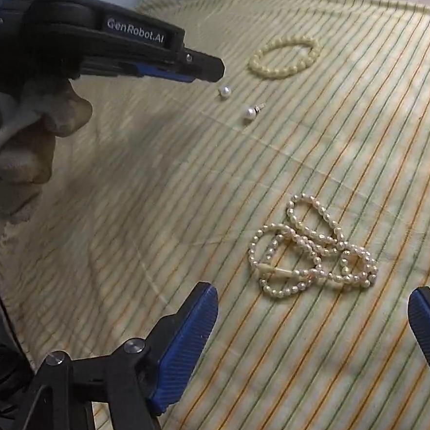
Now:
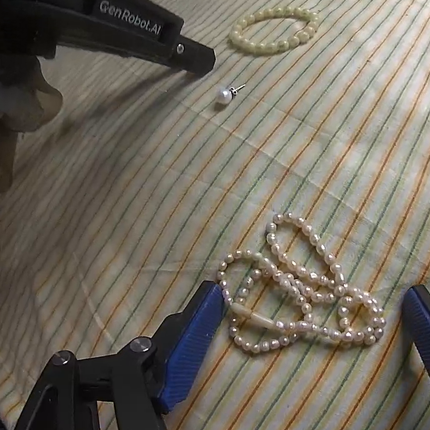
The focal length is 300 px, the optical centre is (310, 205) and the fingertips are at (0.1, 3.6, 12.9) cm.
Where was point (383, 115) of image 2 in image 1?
[373, 118]
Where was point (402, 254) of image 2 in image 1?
[389, 219]
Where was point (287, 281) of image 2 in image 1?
[302, 241]
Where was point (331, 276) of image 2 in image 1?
[334, 236]
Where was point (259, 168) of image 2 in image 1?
[280, 164]
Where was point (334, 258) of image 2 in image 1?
[337, 223]
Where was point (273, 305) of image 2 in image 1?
[293, 259]
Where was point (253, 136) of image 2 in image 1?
[274, 141]
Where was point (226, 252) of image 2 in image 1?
[256, 225]
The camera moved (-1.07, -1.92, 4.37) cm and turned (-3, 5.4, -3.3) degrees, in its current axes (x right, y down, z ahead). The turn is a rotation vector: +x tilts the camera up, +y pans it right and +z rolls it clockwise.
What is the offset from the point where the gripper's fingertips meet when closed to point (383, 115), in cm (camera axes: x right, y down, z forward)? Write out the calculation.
Match in image 1: (373, 118)
Lens distortion: small
Corrected for the turn = (373, 118) rotated by (3, -5.4, 3.3) degrees = (350, 105)
Disparity in x = 350 - 383 = -33 px
Pixels from centre = 350 - 310 = 40 px
Depth = (focal length * move right - pixels from centre * move ahead) / disparity = (300 * (-1.07) - 40 * 4.37) / (-33) = (-321 - 174.8) / (-33) = -495.8 / (-33) = 15.0 cm
Right of the camera ~ 3.9 cm
Down from the camera ~ -4.8 cm
From the fingertips = (right, down, depth) - fingertips = (3.9, -4.8, 15.0) - (0.1, 3.6, 12.9) = (3.8, -8.4, 2.1) cm
If I closed now, would that point be between the fingertips? no
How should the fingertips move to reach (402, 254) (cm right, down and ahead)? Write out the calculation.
Match in image 1: (389, 219)
Lens distortion: small
Corrected for the turn = (389, 219) rotated by (3, -5.4, 3.3) degrees = (359, 207)
Disparity in y = 207 - 254 = -47 px
Pixels from centre = 207 - 205 = 2 px
Depth = (focal length * move down - pixels from centre * move ahead) / disparity = (300 * (-1.92) - 2 * 4.37) / (-47) = (-576 - 8.74) / (-47) = -584.74 / (-47) = 12.4 cm
Right of the camera ~ 4.0 cm
Down from the camera ~ 2.1 cm
From the fingertips = (right, down, depth) - fingertips = (4.0, 2.1, 12.4) - (0.1, 3.6, 12.9) = (3.9, -1.5, -0.5) cm
If I closed now, would that point be between the fingertips? maybe
